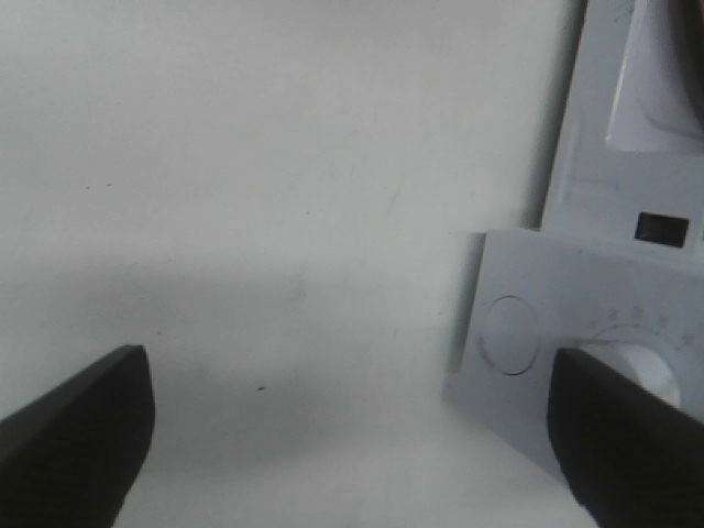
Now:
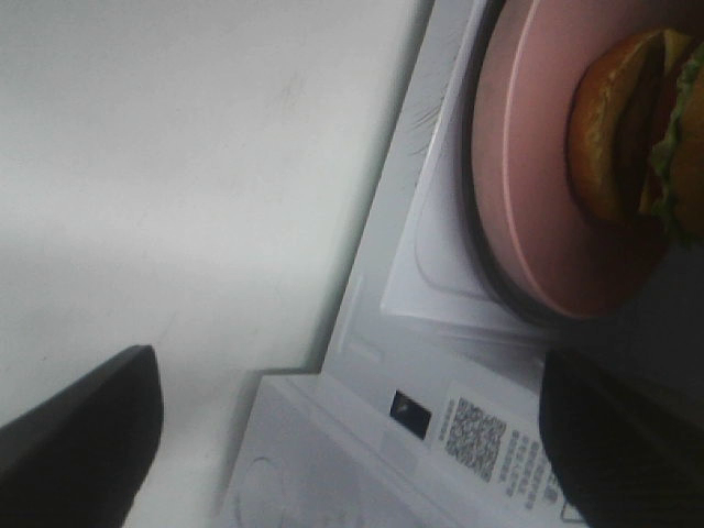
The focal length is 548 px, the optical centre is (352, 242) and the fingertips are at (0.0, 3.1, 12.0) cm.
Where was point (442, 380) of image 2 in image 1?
[699, 185]
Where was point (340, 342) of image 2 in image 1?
[560, 192]
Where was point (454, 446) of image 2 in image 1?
out of view
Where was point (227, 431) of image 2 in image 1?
[455, 291]
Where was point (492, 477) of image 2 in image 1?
out of view
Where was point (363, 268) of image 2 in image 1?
[577, 115]
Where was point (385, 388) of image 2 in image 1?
[624, 217]
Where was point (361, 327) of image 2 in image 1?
[584, 169]
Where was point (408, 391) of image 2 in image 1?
[655, 209]
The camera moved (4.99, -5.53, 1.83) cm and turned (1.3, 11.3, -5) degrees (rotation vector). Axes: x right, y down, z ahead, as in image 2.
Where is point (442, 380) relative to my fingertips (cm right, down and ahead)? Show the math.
In image 1: (699, 185)
Lens distortion: small
With the camera's turn undone = (699, 185) rotated by (-1.3, -11.3, 5) degrees = (565, 225)
Shift in y = 225 - 380 = -155 px
Pixels from centre = 225 - 242 = -17 px
Depth = (focal length * move down - pixels from centre * move ahead) / shift = (548 * (-5.53) - (-17) * 1.83) / (-155) = (-3030.44 - (-31.11)) / (-155) = -2999.33 / (-155) = 19.4 cm
Right of the camera = (x - centre x) * depth / focal length = (442 - 352) * 19.4 / 548 = 3.2 cm
Down from the camera = (y - centre y) * depth / focal length = (380 - 242) * 19.4 / 548 = 4.9 cm
From the fingertips = (right, down, depth) - fingertips = (3.2, 4.9, 19.4) - (0.0, 3.1, 12.0) = (3.2, 1.8, 7.4) cm
Is that point where the fingertips would close? no
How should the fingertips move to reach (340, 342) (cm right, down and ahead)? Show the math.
In image 1: (560, 192)
Lens distortion: small
With the camera's turn undone = (560, 192) rotated by (-1.3, -11.3, 5) degrees = (446, 220)
Shift in y = 220 - 342 = -122 px
Pixels from centre = 220 - 242 = -22 px
Depth = (focal length * move down - pixels from centre * move ahead) / shift = (548 * (-5.53) - (-22) * 1.83) / (-122) = (-3030.44 - (-40.26)) / (-122) = -2990.18 / (-122) = 24.5 cm
Right of the camera = (x - centre x) * depth / focal length = (340 - 352) * 24.5 / 548 = -0.5 cm
Down from the camera = (y - centre y) * depth / focal length = (342 - 242) * 24.5 / 548 = 4.5 cm
From the fingertips = (right, down, depth) - fingertips = (-0.5, 4.5, 24.5) - (0.0, 3.1, 12.0) = (-0.5, 1.4, 12.5) cm
Is that point where the fingertips would close? no
